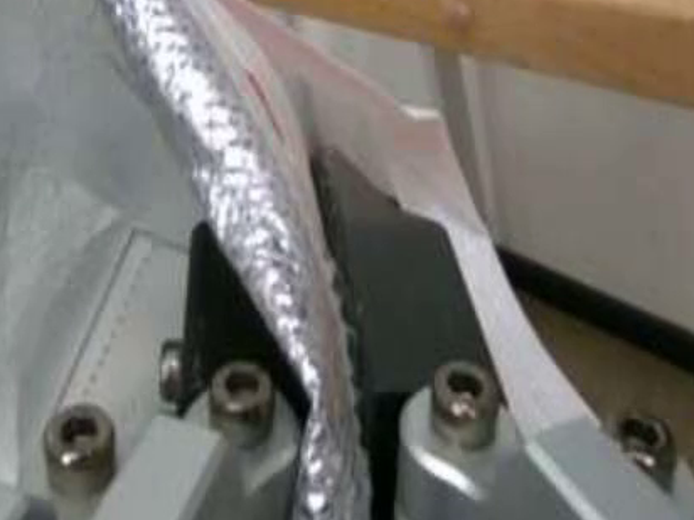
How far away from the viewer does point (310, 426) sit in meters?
0.101

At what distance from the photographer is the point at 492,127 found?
1289 millimetres

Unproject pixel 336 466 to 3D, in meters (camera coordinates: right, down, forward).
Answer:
(-0.002, 0.018, 0.099)

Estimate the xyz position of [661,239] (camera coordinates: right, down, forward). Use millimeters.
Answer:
(410, -23, 1153)

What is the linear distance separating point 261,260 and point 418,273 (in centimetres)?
3.0

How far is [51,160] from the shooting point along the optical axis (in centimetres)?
17.0

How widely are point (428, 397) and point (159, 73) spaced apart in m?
0.049

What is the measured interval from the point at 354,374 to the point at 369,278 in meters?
0.018

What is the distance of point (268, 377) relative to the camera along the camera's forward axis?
0.103 m

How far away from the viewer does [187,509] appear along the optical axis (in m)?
0.078

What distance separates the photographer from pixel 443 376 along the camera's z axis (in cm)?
10.4

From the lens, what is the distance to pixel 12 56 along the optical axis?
0.486 ft

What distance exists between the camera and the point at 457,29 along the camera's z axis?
0.282 metres

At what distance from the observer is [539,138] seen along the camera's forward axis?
123.1 cm

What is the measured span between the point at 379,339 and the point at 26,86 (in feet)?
0.283

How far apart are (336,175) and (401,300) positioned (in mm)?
27

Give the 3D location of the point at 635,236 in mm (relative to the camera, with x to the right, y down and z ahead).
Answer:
(387, -27, 1182)
